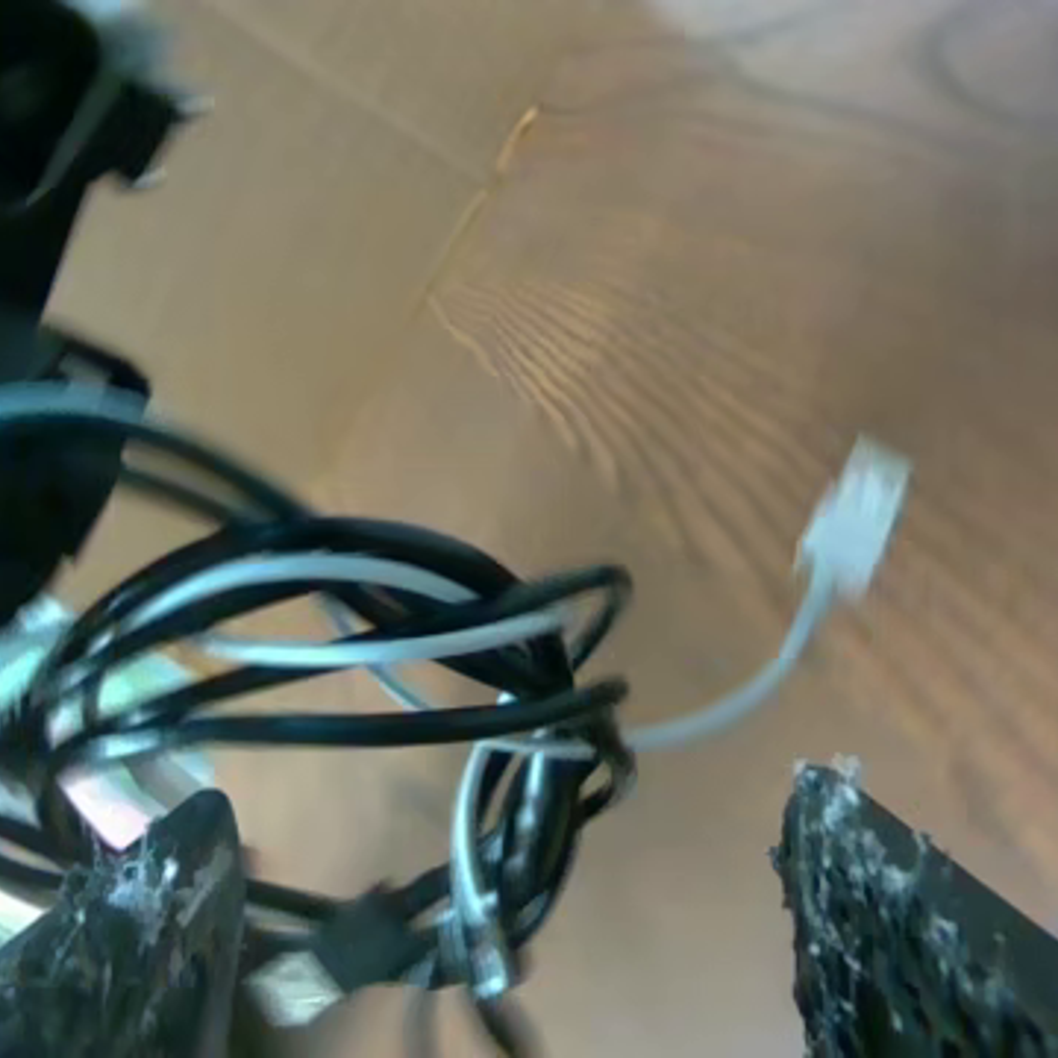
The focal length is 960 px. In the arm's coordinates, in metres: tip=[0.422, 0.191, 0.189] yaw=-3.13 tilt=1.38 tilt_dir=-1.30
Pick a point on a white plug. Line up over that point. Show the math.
White plug: pixel (859, 509)
Spot straight below the gripper: right of the image
Error right in the image ~ -0.033 m
Error up in the image ~ 0.211 m
Image right, in the arm's axes = (cos(yaw), sin(yaw)) = (cos(-3.13), sin(-3.13)) = (-1.000, -0.012)
Image up, in the arm's axes = (-sin(yaw), cos(yaw)) = (0.012, -1.000)
Move = error right * image right + error up * image up = -0.033 * (-1.000, -0.012) + 0.211 * (0.012, -1.000) = (0.036, -0.211) m
New position = tip + move = (0.422, 0.191) + (0.036, -0.211) = (0.458, -0.020) m
Distance to move = sqrt(0.036**2 + (-0.211)**2) = 0.214 m
Lined up to begin with (within 0.02 m)? 0.214 >= 0.02, so no
